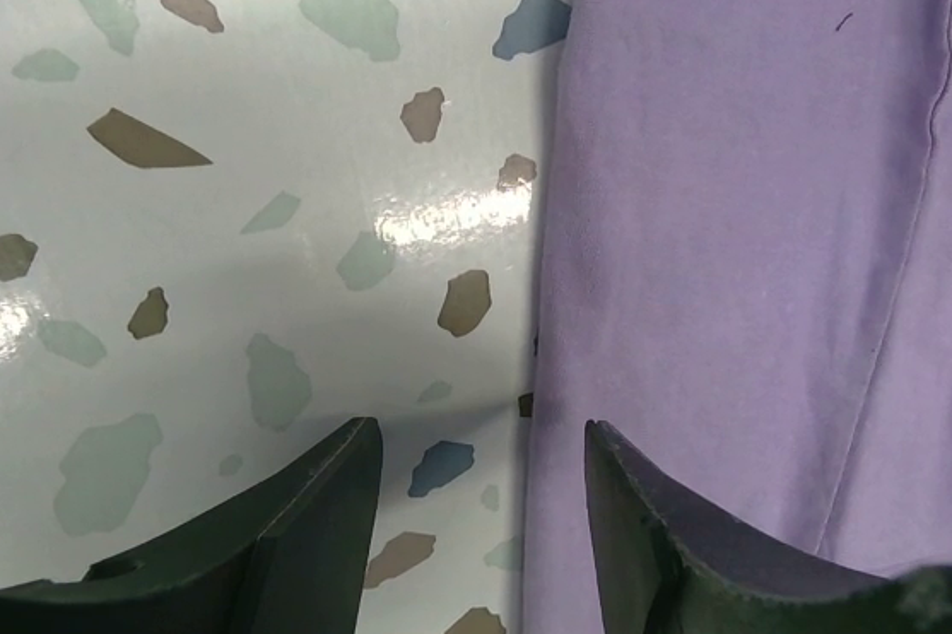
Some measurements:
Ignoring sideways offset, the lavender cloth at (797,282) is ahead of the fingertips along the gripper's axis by sixty millimetres.
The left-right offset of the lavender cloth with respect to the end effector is ninety-two millimetres right.
